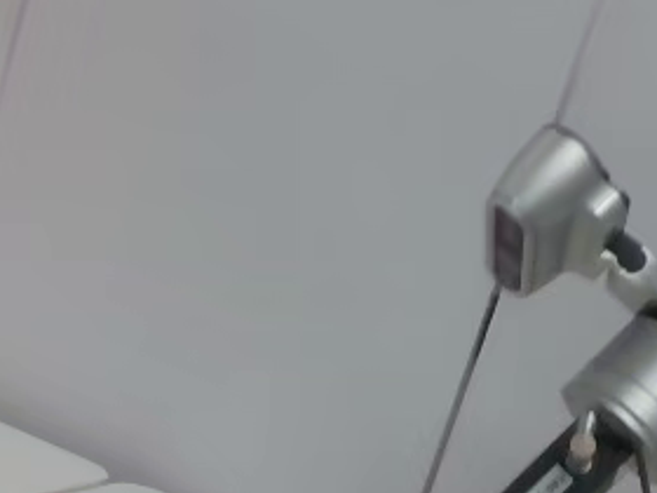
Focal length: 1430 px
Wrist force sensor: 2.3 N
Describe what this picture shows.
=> A silver mechanical device with a dark window on its front sits at the right, against a plain grey surface crossed by thin lines, with white shapes at the bottom left.
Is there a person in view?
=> No, nobody is in view.
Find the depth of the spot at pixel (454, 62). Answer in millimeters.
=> approx. 843 millimetres
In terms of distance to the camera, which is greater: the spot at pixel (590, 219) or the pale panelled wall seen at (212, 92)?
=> the pale panelled wall seen at (212, 92)
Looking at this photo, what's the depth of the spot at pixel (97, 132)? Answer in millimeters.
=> approx. 907 millimetres
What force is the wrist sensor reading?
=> The wrist force sensor reads 2.3 N.
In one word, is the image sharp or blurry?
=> Blurry
